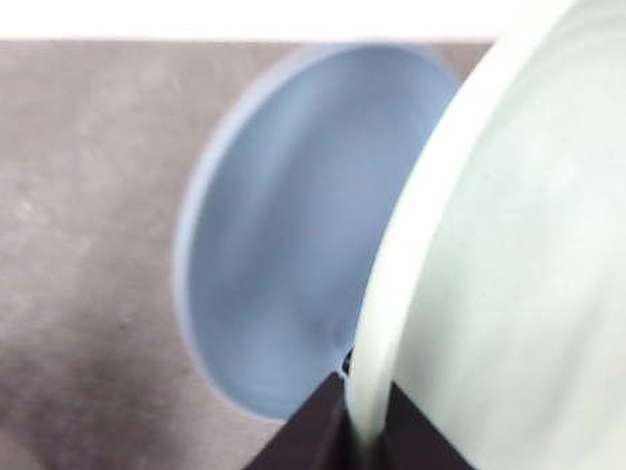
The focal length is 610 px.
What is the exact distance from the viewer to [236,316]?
297mm

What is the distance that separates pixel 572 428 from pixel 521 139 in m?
0.091

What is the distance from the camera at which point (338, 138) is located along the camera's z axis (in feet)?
0.999

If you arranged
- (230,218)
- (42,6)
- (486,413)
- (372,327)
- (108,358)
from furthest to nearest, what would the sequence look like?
(42,6) > (108,358) > (230,218) > (486,413) > (372,327)

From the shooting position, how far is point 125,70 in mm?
615

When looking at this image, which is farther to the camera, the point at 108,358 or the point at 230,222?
the point at 108,358

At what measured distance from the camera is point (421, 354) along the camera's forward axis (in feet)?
0.431

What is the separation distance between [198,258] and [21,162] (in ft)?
1.308

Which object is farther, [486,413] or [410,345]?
[486,413]

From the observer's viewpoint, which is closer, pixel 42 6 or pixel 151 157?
pixel 151 157

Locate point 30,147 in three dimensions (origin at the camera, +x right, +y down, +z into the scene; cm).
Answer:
(-26.1, -8.1, 59.6)

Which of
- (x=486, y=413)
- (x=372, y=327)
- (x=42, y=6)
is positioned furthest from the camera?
(x=42, y=6)

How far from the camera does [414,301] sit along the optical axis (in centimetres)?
12.7

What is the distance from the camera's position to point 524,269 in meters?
0.148

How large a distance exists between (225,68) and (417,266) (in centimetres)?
51.4

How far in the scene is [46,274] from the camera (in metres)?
0.511

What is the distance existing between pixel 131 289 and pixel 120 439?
112 mm

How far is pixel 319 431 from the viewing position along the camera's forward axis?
3.85 inches

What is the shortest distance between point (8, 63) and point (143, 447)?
1.517 ft

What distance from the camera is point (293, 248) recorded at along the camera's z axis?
31.7 cm

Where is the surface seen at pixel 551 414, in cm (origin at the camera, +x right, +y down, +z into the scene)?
(6.6, 5.0, 16.7)

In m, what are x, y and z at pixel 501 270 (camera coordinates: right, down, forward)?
(0.045, 0.008, 0.143)

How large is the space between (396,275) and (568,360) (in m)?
0.094
